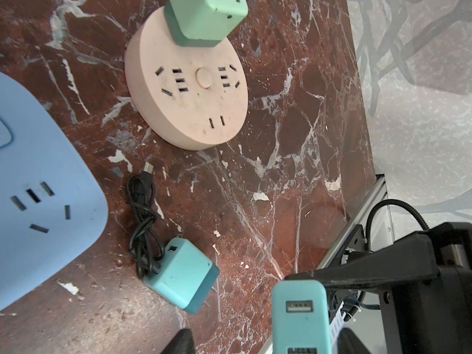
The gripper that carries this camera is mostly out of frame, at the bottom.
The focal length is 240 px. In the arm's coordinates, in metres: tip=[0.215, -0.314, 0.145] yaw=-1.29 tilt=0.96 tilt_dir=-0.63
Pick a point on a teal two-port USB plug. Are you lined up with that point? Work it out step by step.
Teal two-port USB plug: at (299, 333)
Where the gripper would land if lowered straight down: (131, 284)
Error right in the picture ≈ 0.019 m
Error up in the picture ≈ -0.001 m
Picture right, in the arm's axes = (cos(yaw), sin(yaw)) = (cos(-1.29), sin(-1.29)) = (0.277, -0.961)
Picture up, in the arm's axes = (-sin(yaw), cos(yaw)) = (0.961, 0.277)
Move = error right × picture right + error up × picture up = 0.019 × (0.277, -0.961) + (-0.001) × (0.961, 0.277) = (0.004, -0.019) m
Goal = tip + move = (0.215, -0.314) + (0.004, -0.019) = (0.219, -0.333) m
Distance to move = √(0.004² + (-0.019)²) = 0.019 m
Lined up (within 0.02 m)? 0.019 < 0.02, so yes
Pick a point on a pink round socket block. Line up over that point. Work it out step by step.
Pink round socket block: at (185, 88)
Where the gripper would land if lowered straight down: (131, 284)
Error right in the picture ≈ 0.023 m
Error up in the picture ≈ 0.141 m
Picture right, in the arm's axes = (cos(yaw), sin(yaw)) = (cos(-1.29), sin(-1.29)) = (0.277, -0.961)
Picture up, in the arm's axes = (-sin(yaw), cos(yaw)) = (0.961, 0.277)
Move = error right × picture right + error up × picture up = 0.023 × (0.277, -0.961) + 0.141 × (0.961, 0.277) = (0.142, 0.017) m
Goal = tip + move = (0.215, -0.314) + (0.142, 0.017) = (0.357, -0.297) m
Distance to move = √(0.142² + 0.017²) = 0.143 m
Lined up already (within 0.02 m)? 0.143 ≥ 0.02, so no
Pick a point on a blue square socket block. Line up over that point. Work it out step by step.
Blue square socket block: at (0, 178)
Where the gripper would land if lowered straight down: (131, 284)
Error right in the picture ≈ -0.070 m
Error up in the picture ≈ 0.065 m
Picture right, in the arm's axes = (cos(yaw), sin(yaw)) = (cos(-1.29), sin(-1.29)) = (0.277, -0.961)
Picture up, in the arm's axes = (-sin(yaw), cos(yaw)) = (0.961, 0.277)
Move = error right × picture right + error up × picture up = -0.070 × (0.277, -0.961) + 0.065 × (0.961, 0.277) = (0.043, 0.085) m
Goal = tip + move = (0.215, -0.314) + (0.043, 0.085) = (0.258, -0.229) m
Distance to move = √(0.043² + 0.085²) = 0.095 m
Lined up already (within 0.02 m)? 0.095 ≥ 0.02, so no
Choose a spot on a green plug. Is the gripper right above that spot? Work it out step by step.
Green plug: at (203, 18)
Where the gripper would land if lowered straight down: (131, 284)
Error right in the picture ≈ 0.015 m
Error up in the picture ≈ 0.170 m
Picture right, in the arm's axes = (cos(yaw), sin(yaw)) = (cos(-1.29), sin(-1.29)) = (0.277, -0.961)
Picture up, in the arm's axes = (-sin(yaw), cos(yaw)) = (0.961, 0.277)
Move = error right × picture right + error up × picture up = 0.015 × (0.277, -0.961) + 0.170 × (0.961, 0.277) = (0.168, 0.033) m
Goal = tip + move = (0.215, -0.314) + (0.168, 0.033) = (0.383, -0.281) m
Distance to move = √(0.168² + 0.033²) = 0.171 m
Lined up (within 0.02 m)? 0.171 ≥ 0.02, so no
